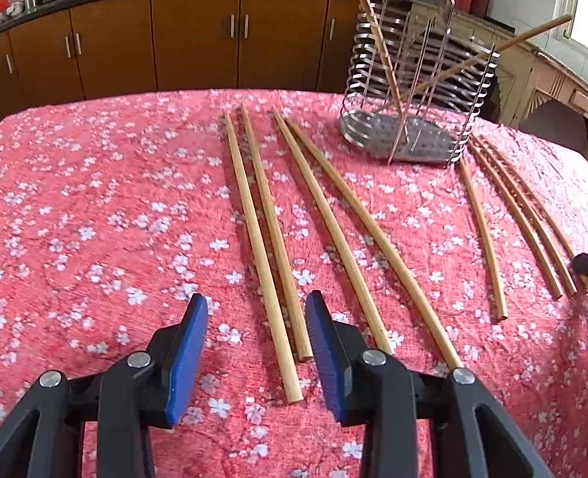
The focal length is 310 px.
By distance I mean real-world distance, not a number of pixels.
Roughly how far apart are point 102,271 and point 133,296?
1.08 inches

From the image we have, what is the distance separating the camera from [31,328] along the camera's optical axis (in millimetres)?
115

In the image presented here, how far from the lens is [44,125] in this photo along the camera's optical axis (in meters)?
0.238

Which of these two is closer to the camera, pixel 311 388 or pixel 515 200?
pixel 311 388

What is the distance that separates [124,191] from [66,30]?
129.4cm

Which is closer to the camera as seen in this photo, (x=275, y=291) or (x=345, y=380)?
(x=345, y=380)

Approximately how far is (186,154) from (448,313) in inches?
8.70

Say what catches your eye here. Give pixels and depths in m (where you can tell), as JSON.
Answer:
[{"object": "pink floral tablecloth", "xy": [60, 224], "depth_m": 0.163}, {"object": "wire utensil holder", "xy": [418, 89]}]

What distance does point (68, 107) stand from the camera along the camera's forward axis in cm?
27.0

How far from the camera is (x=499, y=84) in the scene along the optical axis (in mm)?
675

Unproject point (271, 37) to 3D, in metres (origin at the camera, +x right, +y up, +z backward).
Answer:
(-0.073, 0.832, -1.071)

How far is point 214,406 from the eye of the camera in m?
0.116

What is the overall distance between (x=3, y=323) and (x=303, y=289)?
0.177 meters

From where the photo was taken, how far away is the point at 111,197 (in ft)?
0.612

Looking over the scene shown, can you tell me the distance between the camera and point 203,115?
0.899 feet

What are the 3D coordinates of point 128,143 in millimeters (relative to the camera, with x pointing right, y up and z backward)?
(-144, 83, -231)

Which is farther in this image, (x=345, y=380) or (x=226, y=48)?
(x=226, y=48)

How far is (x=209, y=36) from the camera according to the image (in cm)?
101.2
